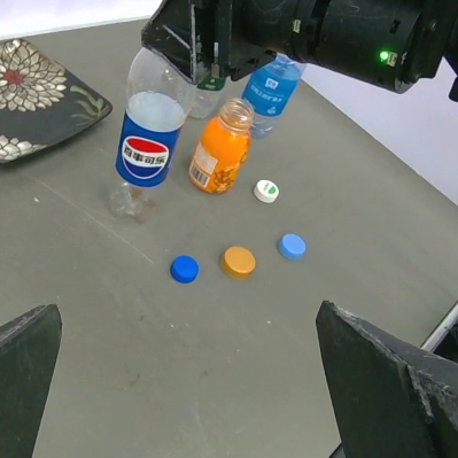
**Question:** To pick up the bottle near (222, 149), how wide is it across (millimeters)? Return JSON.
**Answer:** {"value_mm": 60}

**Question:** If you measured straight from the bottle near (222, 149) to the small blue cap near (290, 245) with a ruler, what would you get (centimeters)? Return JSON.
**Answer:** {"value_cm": 14.6}

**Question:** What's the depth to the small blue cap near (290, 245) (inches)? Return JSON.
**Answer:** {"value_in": 22.2}

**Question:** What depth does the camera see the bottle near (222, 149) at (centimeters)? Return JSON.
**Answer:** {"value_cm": 53.3}

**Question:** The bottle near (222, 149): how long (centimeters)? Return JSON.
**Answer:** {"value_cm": 11.9}

